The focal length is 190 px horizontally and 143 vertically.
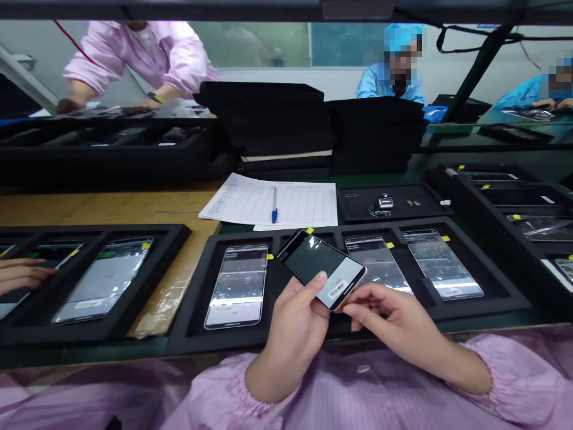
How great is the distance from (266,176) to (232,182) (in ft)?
0.314

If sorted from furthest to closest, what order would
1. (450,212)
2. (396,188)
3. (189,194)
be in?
(189,194)
(396,188)
(450,212)

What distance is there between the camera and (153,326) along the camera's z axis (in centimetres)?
30.2

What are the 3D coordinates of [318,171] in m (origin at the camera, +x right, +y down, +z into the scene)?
(0.101, -0.175, 0.574)

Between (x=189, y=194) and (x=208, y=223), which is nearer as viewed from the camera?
(x=208, y=223)

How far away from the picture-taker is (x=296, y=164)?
0.543 metres

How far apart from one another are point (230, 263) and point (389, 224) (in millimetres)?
314

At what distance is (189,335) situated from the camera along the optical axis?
27.2 centimetres

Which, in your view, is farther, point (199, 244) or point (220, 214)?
point (220, 214)

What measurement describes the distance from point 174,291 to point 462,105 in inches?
53.49

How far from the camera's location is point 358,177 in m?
0.569

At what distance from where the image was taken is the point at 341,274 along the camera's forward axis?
216mm

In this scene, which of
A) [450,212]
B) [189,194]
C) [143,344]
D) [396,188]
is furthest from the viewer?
[189,194]

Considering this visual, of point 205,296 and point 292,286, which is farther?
point 205,296

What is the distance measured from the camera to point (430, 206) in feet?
1.308

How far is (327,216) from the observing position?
1.413 feet

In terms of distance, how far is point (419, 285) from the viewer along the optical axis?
0.855ft

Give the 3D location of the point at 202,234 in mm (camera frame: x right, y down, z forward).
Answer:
(-162, 50, 423)

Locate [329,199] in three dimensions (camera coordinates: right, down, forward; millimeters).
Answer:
(114, -54, 482)

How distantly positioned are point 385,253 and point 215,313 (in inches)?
11.59

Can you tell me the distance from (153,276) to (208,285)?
0.089 metres

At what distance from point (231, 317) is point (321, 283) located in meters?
0.160

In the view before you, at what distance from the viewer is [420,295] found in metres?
0.250
